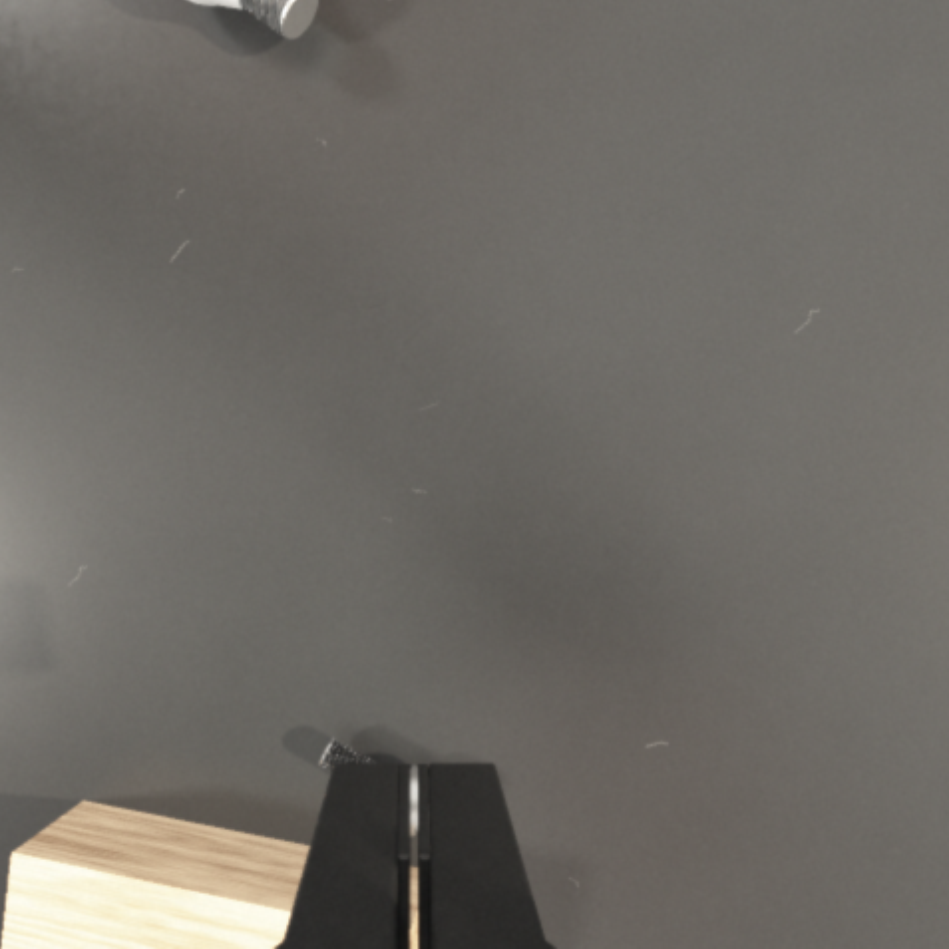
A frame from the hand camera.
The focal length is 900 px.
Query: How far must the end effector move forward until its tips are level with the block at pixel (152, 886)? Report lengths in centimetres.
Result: 7.3 cm from the fingertips.
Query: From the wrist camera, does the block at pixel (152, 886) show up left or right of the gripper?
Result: Left for the block at pixel (152, 886).
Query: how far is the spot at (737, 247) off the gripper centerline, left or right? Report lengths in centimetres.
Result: From here, 7.7 cm to the right.
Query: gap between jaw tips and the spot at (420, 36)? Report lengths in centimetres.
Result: It's 18.8 cm.
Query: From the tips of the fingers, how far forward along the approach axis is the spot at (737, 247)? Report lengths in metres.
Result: About 0.109 m along the axis.
